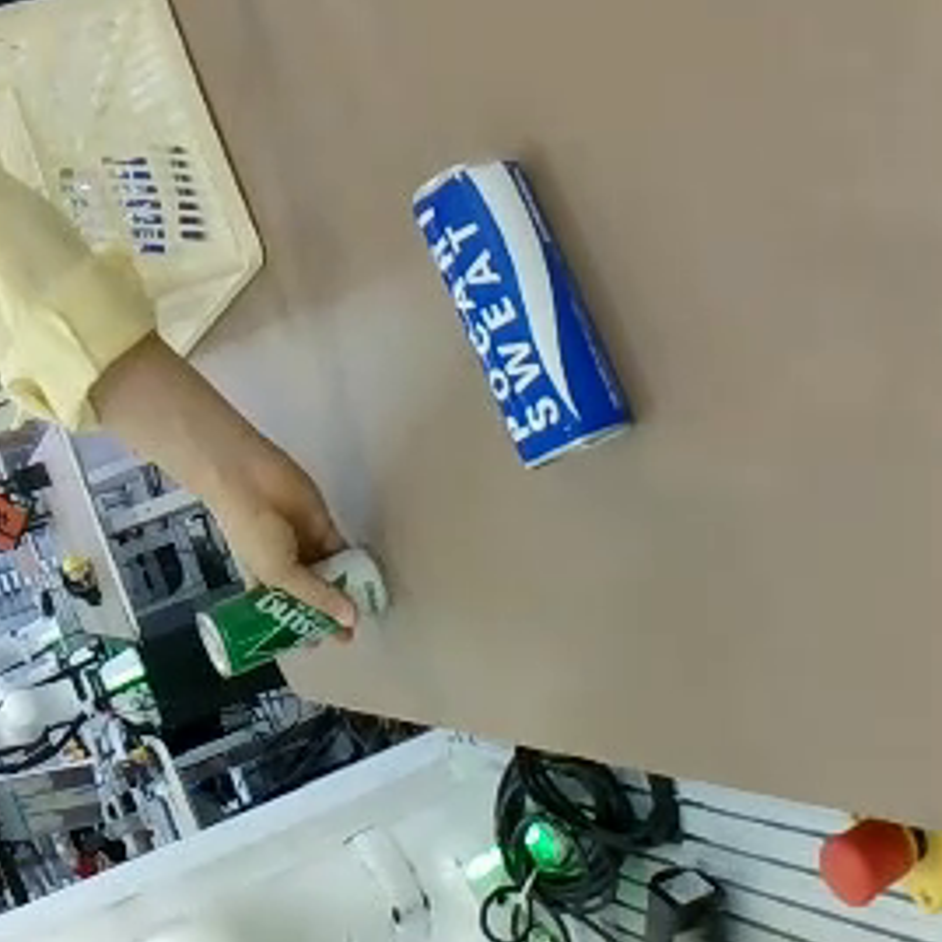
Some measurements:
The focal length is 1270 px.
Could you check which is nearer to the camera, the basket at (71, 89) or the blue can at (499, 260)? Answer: The blue can.
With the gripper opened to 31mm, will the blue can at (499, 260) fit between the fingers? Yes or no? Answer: No.
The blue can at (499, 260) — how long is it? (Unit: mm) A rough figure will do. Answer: 129mm.
